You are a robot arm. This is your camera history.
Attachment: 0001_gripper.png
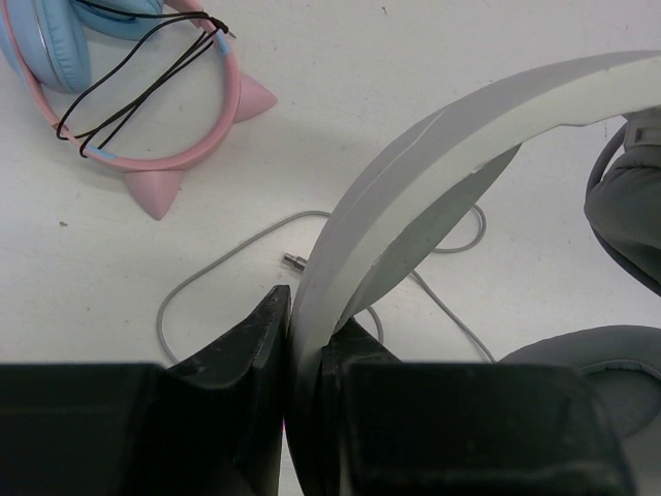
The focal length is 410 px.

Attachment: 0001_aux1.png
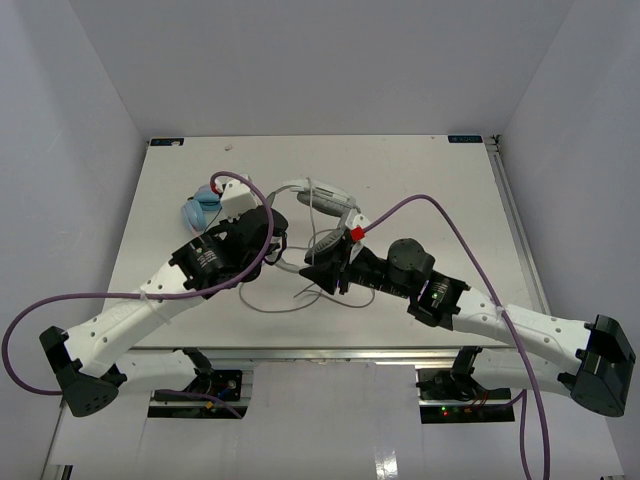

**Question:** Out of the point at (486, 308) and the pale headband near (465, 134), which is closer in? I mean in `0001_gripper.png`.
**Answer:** In the depth comparison of the point at (486, 308) and the pale headband near (465, 134), the closer one is the pale headband near (465, 134).

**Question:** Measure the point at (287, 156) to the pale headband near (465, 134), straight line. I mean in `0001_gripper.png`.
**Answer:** The straight-line distance between the point at (287, 156) and the pale headband near (465, 134) is 35.6 centimeters.

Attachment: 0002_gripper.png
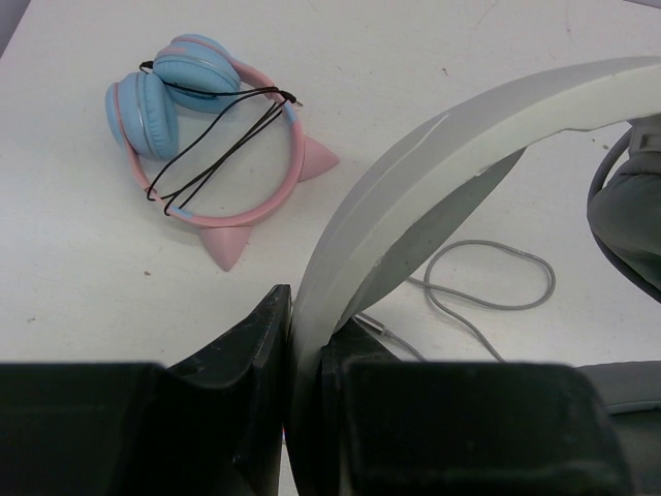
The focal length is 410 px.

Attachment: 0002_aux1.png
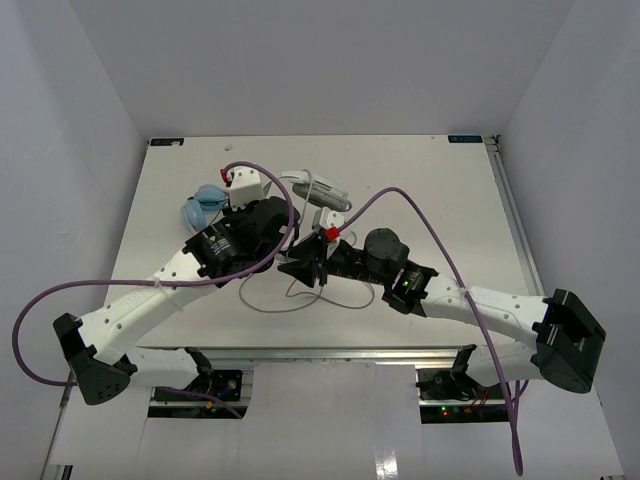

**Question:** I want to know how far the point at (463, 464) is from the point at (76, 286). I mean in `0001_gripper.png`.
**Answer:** The estimated distance from the point at (76, 286) to the point at (463, 464) is 40.2 centimeters.

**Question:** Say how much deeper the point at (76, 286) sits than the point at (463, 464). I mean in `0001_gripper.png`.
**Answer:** The point at (76, 286) is farther from the camera than the point at (463, 464) by 33.0 centimeters.

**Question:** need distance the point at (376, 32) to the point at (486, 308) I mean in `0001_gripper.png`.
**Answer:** Going straight from the point at (376, 32) to the point at (486, 308) covers 33.3 centimeters.

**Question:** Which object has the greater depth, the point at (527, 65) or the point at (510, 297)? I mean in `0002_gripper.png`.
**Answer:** Of the point at (527, 65) and the point at (510, 297), the more remote from the camera is the point at (527, 65).

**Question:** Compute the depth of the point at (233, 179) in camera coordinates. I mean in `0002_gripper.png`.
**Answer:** The estimated depth of the point at (233, 179) from the camera is 44.1 centimeters.

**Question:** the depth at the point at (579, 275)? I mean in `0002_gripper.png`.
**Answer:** Looking through the camera, the point at (579, 275) is about 42.9 centimeters away.

